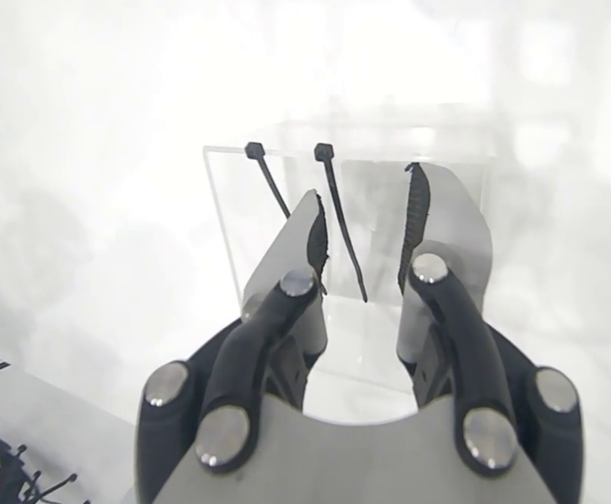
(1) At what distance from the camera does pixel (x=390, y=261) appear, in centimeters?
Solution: 15.8 cm
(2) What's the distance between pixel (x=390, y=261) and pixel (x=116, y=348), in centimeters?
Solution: 25.6 cm
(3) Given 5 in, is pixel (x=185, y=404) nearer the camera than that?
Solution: Yes
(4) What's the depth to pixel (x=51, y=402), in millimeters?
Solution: 3059 mm
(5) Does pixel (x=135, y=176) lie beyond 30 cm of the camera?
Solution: No
